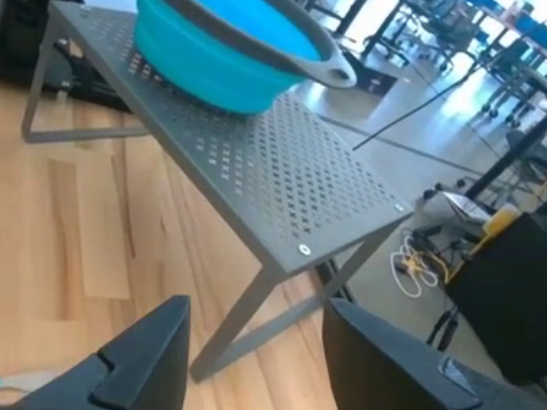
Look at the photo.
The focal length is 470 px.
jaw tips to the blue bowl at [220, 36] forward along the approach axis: 25.7 centimetres.
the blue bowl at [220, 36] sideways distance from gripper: 1.3 centimetres left.
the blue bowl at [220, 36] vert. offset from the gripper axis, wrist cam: 7.0 centimetres up.
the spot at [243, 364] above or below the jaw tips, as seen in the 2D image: Below.
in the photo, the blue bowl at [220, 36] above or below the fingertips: Above.
